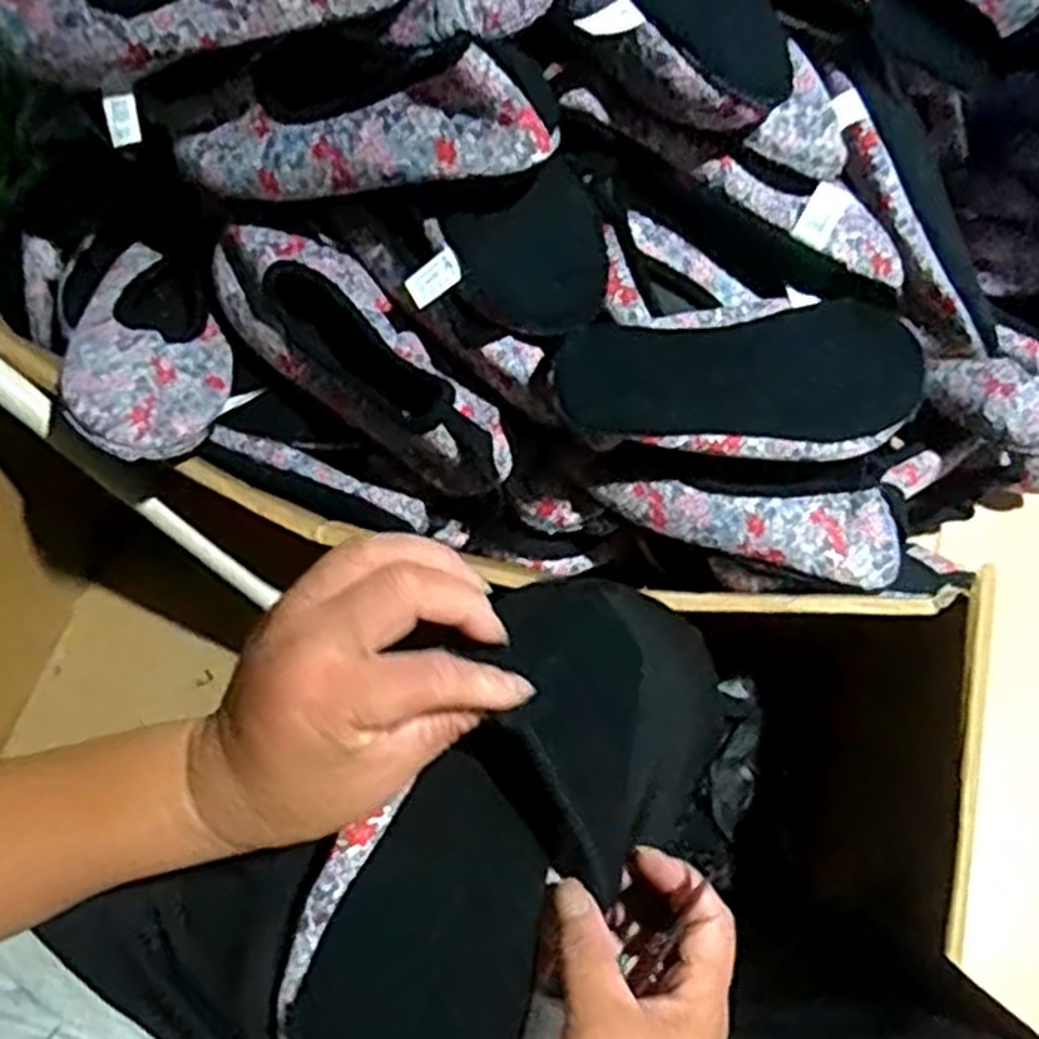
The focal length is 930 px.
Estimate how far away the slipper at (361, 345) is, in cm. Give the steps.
Edge pixels: (222, 234), (504, 484)
Physical size across the view ~ 24.3 cm
Size in pixels = sqrt((504 - 222)**2 + (484 - 234)**2) = 377 px
Distance = focal length * physical size / size in pixels = 930 * 24.3 / 377 = 59.9 cm
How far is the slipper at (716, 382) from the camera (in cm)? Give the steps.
Edge pixels: (553, 372), (924, 372)
Physical size across the view ~ 23.8 cm
Size in pixels = 924 - 553 = 371 px
Distance = focal length * physical size / size in pixels = 930 * 23.8 / 371 = 59.7 cm
